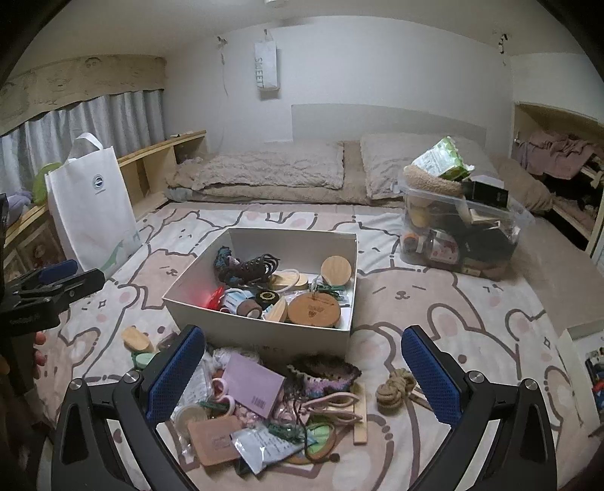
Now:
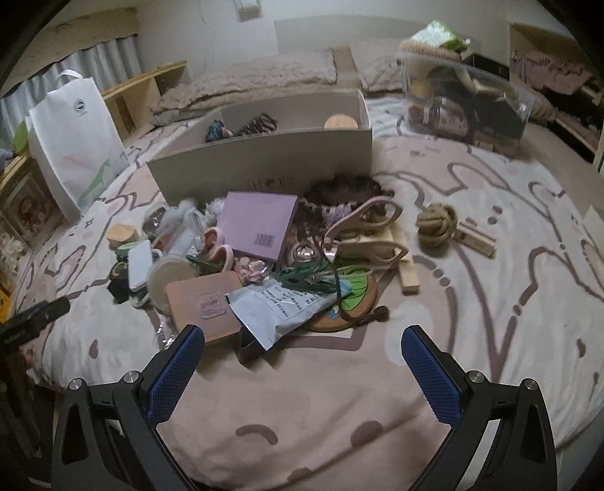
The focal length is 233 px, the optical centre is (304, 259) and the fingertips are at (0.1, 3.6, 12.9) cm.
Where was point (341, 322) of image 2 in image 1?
[306, 460]
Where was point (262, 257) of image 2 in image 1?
[256, 413]
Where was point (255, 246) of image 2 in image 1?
[252, 404]
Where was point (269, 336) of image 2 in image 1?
[258, 466]
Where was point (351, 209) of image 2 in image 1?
[323, 392]
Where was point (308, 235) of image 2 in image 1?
[291, 398]
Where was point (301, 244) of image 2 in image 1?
[284, 410]
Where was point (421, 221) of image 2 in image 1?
[378, 394]
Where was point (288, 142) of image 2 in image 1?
[282, 329]
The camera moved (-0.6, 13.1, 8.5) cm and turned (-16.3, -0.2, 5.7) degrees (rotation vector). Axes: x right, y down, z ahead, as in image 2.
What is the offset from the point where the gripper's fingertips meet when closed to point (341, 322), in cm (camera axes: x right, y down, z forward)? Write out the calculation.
In image 1: (306, 460)
Lens distortion: too large to triangulate
Depth ~ 19.3 cm
Right of the camera ~ 3.2 cm
Down from the camera ~ 5.4 cm
From the fingertips = (right, down, depth) - fingertips = (3.2, 5.4, 19.3) - (0.1, 3.6, 12.9) = (3.1, 1.8, 6.4) cm
If I closed now, would that point be between the fingertips? no
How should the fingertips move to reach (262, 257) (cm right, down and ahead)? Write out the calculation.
In image 1: (256, 413)
Lens distortion: too large to triangulate
Depth ~ 22.0 cm
Right of the camera = (x - centre x) * depth / focal length = (262 - 304) * 22.0 / 233 = -4.0 cm
Down from the camera = (y - centre y) * depth / focal length = (257 - 259) * 22.0 / 233 = -0.2 cm
From the fingertips = (right, down, depth) - fingertips = (-4.0, -0.2, 22.0) - (0.1, 3.6, 12.9) = (-4.1, -3.8, 9.1) cm
If I closed now, would that point be between the fingertips? no
